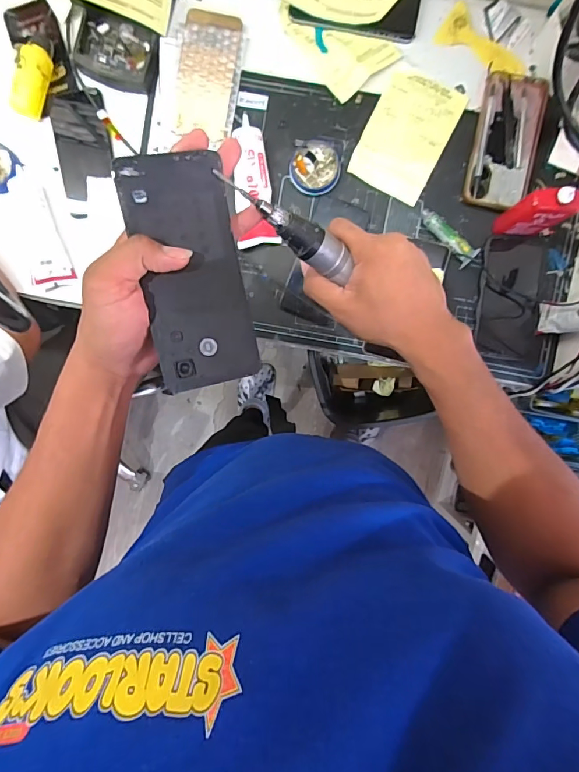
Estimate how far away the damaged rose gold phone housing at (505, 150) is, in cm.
54.3
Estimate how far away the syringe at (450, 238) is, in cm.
55.0
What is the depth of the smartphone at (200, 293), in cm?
30.2
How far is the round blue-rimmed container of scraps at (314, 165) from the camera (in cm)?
54.9
